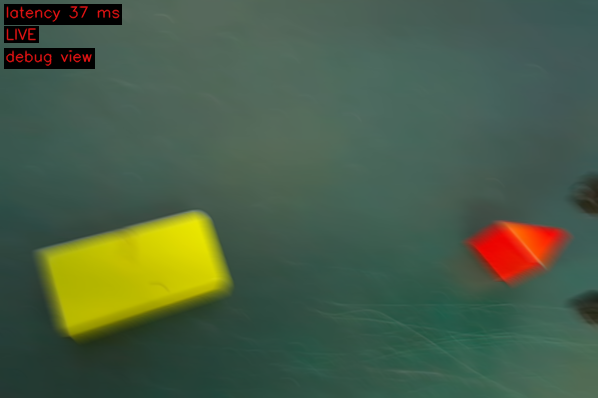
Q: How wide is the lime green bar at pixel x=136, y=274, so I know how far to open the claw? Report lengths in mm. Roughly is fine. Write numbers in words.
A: Thirty-two millimetres.
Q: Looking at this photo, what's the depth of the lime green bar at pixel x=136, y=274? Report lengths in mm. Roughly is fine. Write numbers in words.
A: One hundred eighty-two millimetres.
